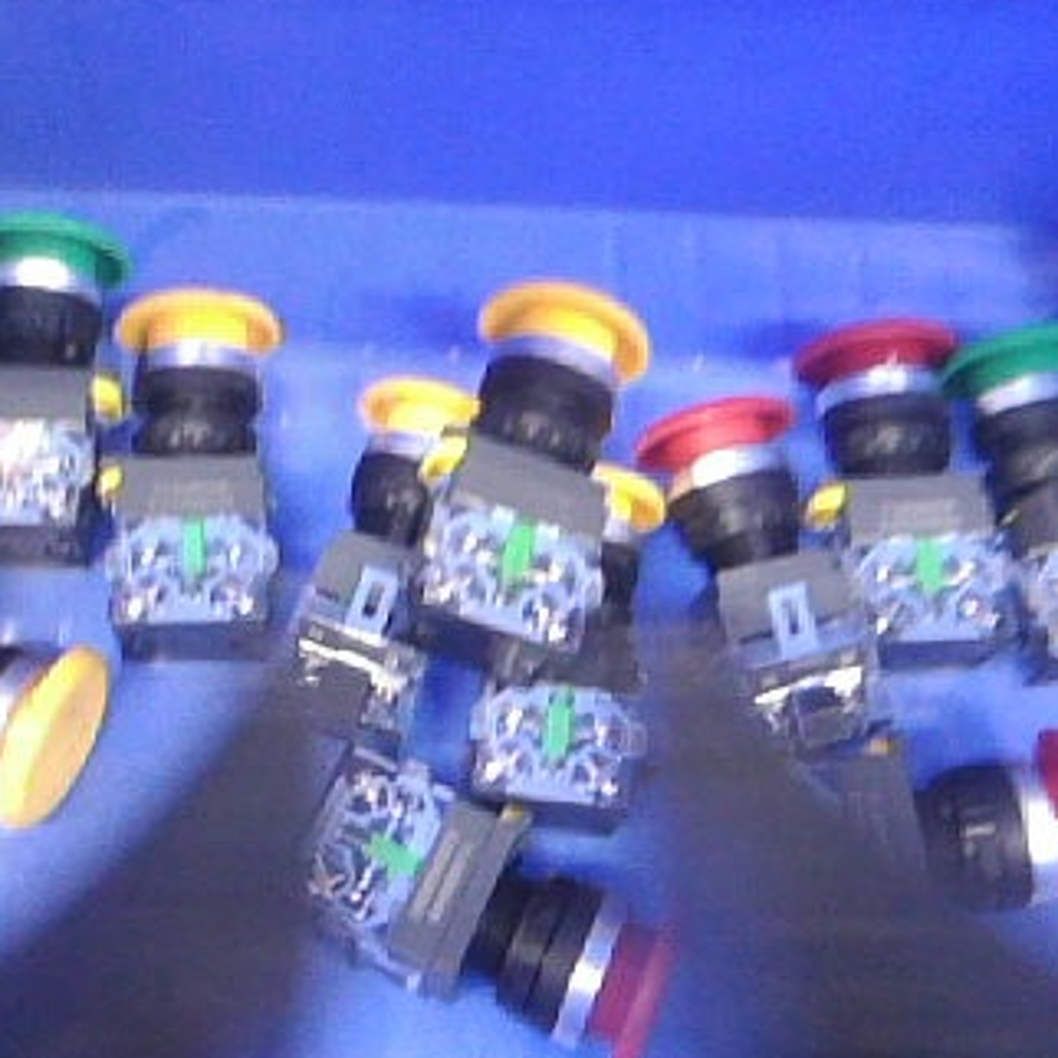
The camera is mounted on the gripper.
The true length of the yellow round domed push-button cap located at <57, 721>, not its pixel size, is 0.04 metres.
